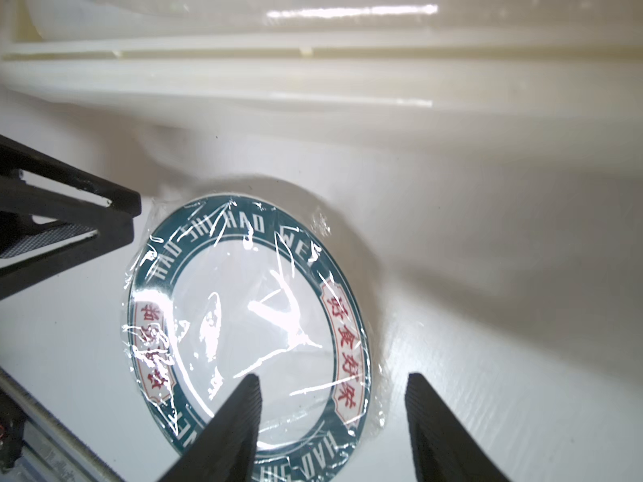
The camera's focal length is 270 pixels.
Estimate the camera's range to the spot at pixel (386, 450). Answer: 157 millimetres
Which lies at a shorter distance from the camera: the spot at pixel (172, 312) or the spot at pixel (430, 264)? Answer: the spot at pixel (430, 264)
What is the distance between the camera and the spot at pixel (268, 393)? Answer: 178 millimetres
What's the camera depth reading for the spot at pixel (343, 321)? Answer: 158 millimetres
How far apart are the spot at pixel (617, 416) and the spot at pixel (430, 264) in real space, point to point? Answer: 102 millimetres
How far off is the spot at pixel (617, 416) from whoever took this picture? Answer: 121 millimetres
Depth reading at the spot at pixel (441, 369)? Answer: 145 millimetres
